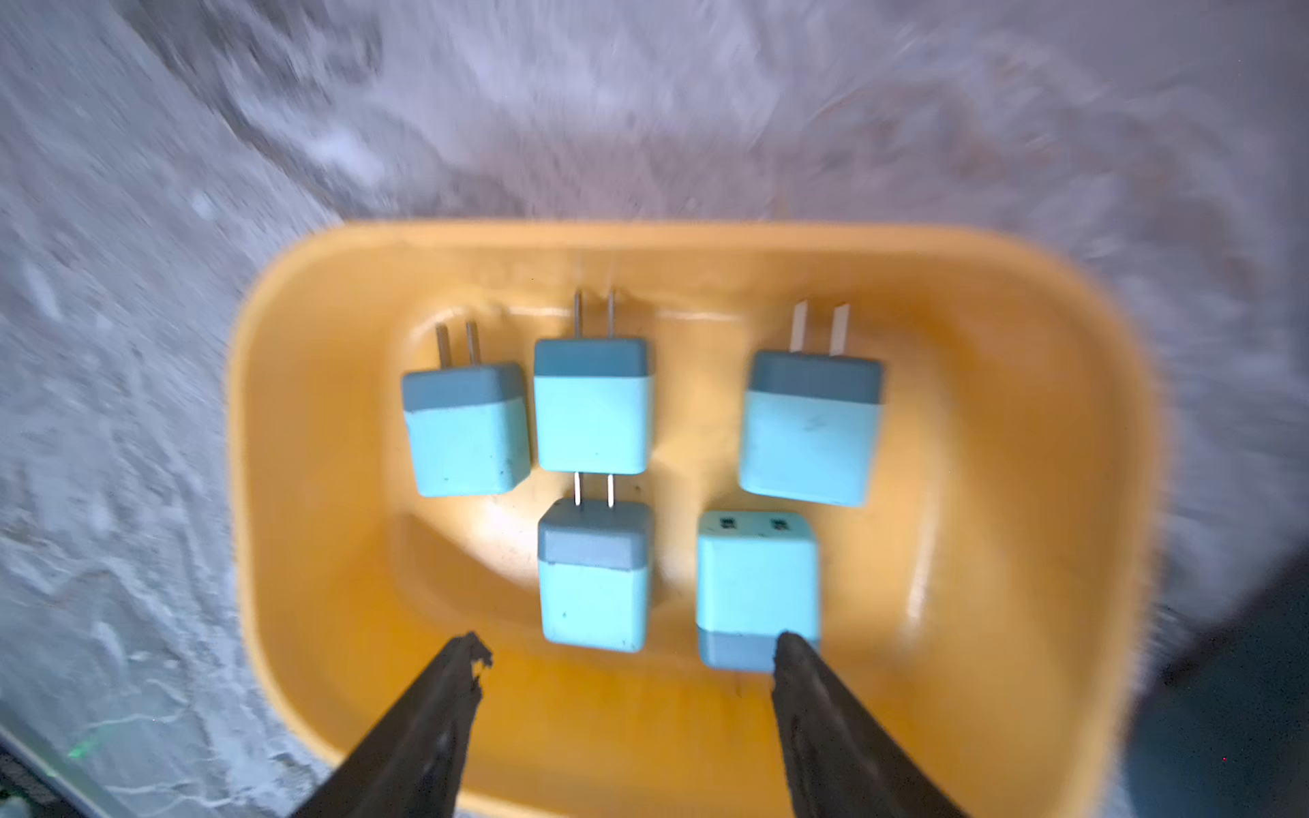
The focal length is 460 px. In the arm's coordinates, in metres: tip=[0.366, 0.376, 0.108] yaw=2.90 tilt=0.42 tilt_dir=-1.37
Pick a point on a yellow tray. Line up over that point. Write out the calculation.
Yellow tray: at (988, 566)
Going straight down, the gripper lands at: (677, 523)
Error right in the image ≈ 0.100 m
Error up in the image ≈ -0.001 m
Image right, in the arm's axes = (cos(yaw), sin(yaw)) = (cos(2.90), sin(2.90)) = (-0.971, 0.239)
Image up, in the arm's axes = (-sin(yaw), cos(yaw)) = (-0.239, -0.971)
Move = error right × image right + error up × image up = 0.100 × (-0.971, 0.239) + (-0.001) × (-0.239, -0.971) = (-0.097, 0.025) m
New position = tip + move = (0.366, 0.376) + (-0.097, 0.025) = (0.269, 0.401) m
Length of the move = √((-0.097)² + 0.025²) = 0.100 m
Lined up before the move (within 0.02 m)? 0.100 ≥ 0.02, so no
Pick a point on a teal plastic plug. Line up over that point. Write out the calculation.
Teal plastic plug: at (811, 424)
Going straight down, the gripper lands at: (677, 523)
Error right in the image ≈ 0.043 m
Error up in the image ≈ 0.042 m
Image right, in the arm's axes = (cos(yaw), sin(yaw)) = (cos(2.90), sin(2.90)) = (-0.971, 0.239)
Image up, in the arm's axes = (-sin(yaw), cos(yaw)) = (-0.239, -0.971)
Move = error right × image right + error up × image up = 0.043 × (-0.971, 0.239) + 0.042 × (-0.239, -0.971) = (-0.052, -0.031) m
New position = tip + move = (0.366, 0.376) + (-0.052, -0.031) = (0.314, 0.345) m
Length of the move = √((-0.052)² + (-0.031)²) = 0.061 m
Lined up before the move (within 0.02 m)? 0.061 ≥ 0.02, so no
